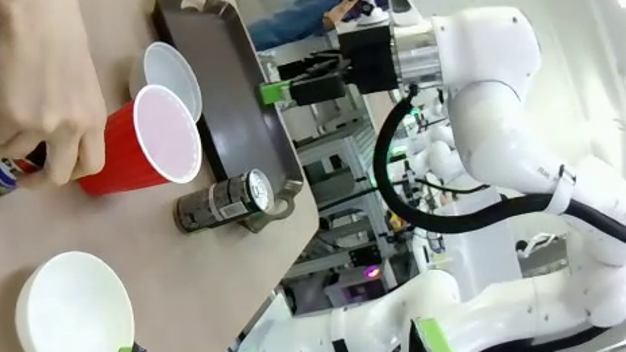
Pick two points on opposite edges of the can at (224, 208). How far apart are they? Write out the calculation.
Actual size ≈ 4.7 cm
Opposite edges: (216, 184), (229, 221)
Size in pixels = √((229 − 216)² + (221 − 184)²) = 39 px
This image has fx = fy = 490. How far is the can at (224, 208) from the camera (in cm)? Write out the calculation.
Depth = focal length × actual size / size in pixels = 490 × 4.7 / 39 = 59.1 cm
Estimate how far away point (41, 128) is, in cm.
29.4
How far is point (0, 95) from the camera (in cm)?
28.0
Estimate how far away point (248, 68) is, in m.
0.898
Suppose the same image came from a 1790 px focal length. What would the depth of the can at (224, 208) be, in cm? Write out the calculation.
Depth = focal length × actual size / size in pixels = 1790 × 4.7 / 39 = 215.7 cm
